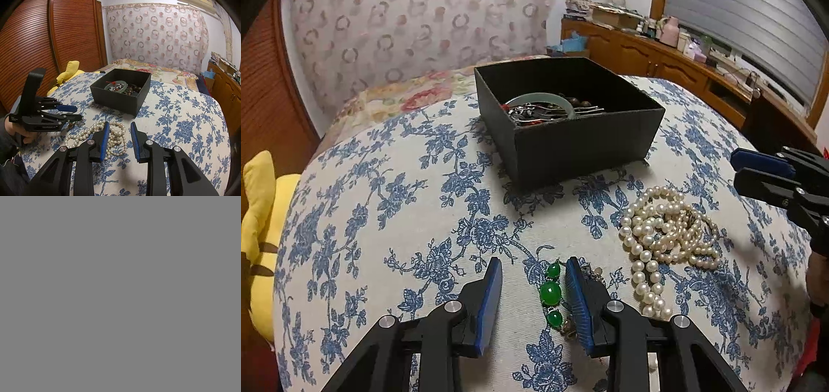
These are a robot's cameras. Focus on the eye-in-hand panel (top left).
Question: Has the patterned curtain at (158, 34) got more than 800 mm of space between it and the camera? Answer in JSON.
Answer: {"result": true}

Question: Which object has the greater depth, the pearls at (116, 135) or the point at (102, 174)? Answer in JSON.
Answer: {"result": "pearls at (116, 135)"}

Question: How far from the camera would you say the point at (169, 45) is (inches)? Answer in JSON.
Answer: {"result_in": 57.3}

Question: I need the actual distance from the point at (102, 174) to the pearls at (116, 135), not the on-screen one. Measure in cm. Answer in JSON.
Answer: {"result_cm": 8.3}

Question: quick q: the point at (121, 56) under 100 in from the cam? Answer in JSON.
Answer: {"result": true}

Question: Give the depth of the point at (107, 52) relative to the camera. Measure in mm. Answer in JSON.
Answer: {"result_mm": 2114}

